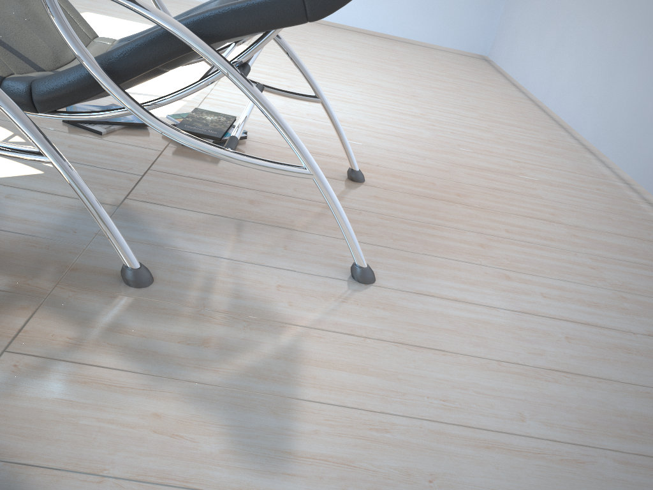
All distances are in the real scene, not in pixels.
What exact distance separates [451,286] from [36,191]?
130 cm

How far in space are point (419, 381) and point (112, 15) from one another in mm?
3912

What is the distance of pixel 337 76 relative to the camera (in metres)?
3.91

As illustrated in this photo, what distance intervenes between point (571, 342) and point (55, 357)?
4.35ft

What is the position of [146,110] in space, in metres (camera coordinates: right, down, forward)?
(-0.46, -0.34, 1.44)

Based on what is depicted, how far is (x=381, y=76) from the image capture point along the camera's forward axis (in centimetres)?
423

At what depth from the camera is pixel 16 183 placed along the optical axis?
1746 mm

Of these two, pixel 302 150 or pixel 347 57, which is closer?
pixel 302 150

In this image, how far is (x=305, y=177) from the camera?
59.5 inches

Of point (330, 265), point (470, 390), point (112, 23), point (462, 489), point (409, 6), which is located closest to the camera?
point (462, 489)

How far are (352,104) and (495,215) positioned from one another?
4.55 ft

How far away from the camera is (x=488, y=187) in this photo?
2.58 m

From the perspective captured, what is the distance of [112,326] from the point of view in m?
1.27

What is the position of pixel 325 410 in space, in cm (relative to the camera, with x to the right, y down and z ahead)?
(0, 35, 118)

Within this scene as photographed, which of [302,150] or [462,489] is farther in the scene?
[302,150]

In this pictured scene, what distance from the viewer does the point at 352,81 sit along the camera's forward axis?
387 centimetres

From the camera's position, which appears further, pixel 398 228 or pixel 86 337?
pixel 398 228

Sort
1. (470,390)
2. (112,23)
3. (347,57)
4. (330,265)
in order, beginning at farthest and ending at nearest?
(347,57) → (112,23) → (330,265) → (470,390)

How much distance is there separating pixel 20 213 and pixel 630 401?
5.62ft

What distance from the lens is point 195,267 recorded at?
155 cm

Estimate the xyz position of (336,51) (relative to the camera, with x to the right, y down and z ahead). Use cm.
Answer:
(8, -161, 471)

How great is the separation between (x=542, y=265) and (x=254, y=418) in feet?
4.22

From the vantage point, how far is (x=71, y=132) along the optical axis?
7.11 feet
